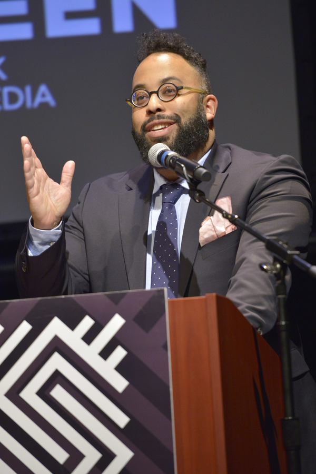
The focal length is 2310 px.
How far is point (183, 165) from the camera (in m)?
4.866
